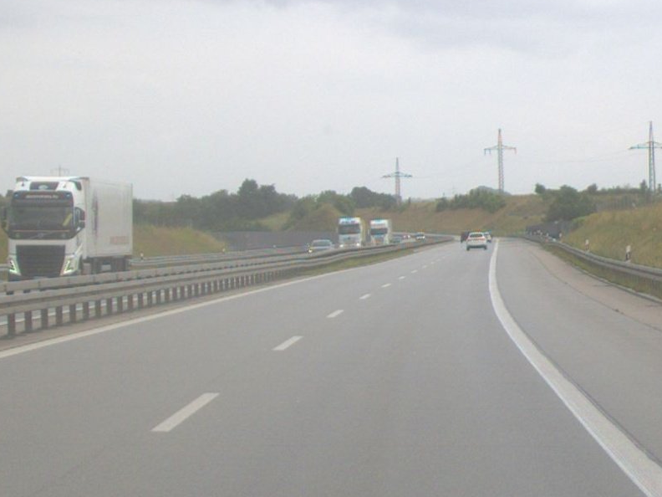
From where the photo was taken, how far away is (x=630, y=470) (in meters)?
19.1

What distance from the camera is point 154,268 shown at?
6598 centimetres

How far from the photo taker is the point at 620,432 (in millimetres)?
22993

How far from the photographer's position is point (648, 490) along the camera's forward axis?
17739 mm

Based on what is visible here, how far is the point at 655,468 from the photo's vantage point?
19376mm
